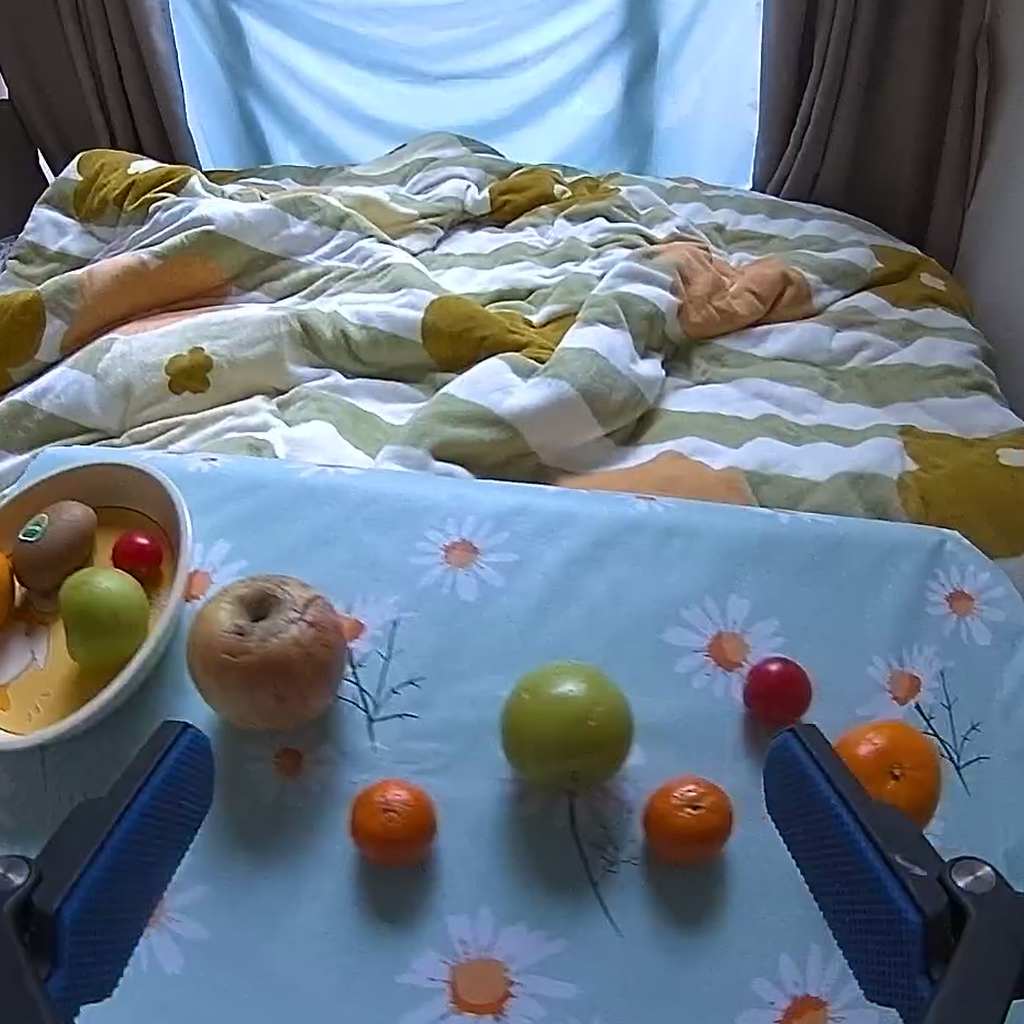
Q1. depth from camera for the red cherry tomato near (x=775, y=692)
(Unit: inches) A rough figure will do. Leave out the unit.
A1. 11

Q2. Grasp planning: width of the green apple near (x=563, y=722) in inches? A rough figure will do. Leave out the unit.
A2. 2

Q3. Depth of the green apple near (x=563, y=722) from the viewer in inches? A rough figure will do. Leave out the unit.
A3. 10

